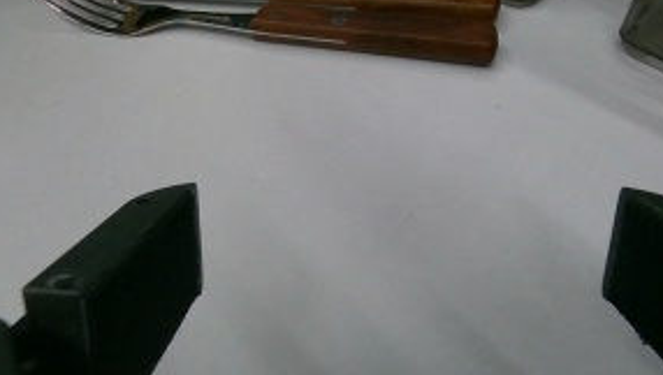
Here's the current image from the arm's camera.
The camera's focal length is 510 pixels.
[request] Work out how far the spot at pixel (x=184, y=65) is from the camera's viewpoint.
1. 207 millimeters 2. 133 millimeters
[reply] 1.
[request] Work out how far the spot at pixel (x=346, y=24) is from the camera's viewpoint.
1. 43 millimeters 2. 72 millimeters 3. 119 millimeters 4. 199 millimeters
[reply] 4.
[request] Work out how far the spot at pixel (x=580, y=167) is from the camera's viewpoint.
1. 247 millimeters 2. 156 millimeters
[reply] 2.
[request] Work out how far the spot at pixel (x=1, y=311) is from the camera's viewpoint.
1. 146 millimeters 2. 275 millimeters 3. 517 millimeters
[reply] 1.
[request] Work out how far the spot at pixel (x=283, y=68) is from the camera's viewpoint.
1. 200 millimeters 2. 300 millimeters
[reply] 1.
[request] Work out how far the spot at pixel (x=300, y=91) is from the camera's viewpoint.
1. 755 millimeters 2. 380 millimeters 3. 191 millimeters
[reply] 3.
